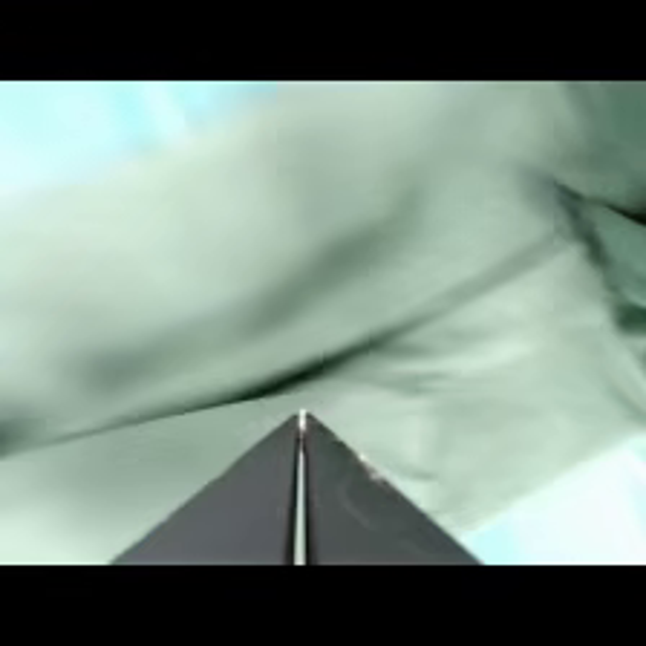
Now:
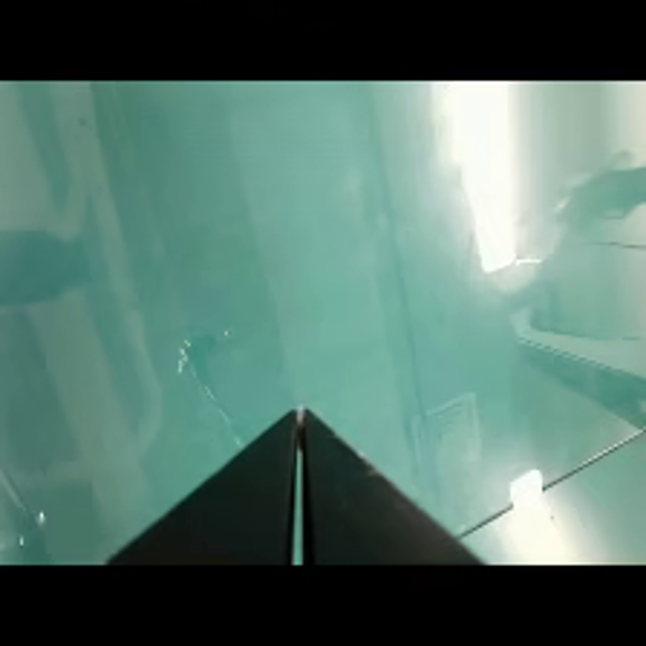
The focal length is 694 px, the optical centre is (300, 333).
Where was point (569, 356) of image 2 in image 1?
out of view
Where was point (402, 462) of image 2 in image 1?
out of view
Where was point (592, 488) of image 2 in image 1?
out of view
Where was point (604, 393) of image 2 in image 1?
out of view
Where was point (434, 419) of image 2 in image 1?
out of view
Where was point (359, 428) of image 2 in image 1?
out of view
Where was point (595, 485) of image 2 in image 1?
out of view
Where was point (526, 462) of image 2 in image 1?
out of view
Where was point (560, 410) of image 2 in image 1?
out of view
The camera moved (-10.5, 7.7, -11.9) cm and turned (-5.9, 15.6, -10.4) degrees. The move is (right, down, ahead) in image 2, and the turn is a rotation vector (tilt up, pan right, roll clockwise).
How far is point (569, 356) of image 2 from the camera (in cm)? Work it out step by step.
Same point in image 1: out of view, so can't triangulate
Depth by eye ~ 52.4 cm
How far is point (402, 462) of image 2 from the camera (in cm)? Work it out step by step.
Same point in image 1: out of view, so can't triangulate
Depth by eye ~ 46.5 cm
